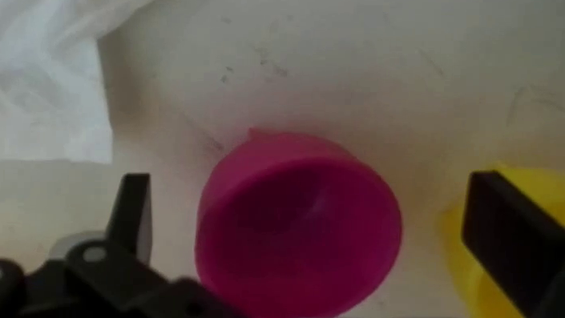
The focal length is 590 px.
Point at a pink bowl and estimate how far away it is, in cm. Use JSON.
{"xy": [298, 214], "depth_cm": 19.6}
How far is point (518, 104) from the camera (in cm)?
19.3
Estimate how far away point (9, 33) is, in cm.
14.7
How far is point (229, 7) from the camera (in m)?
0.167
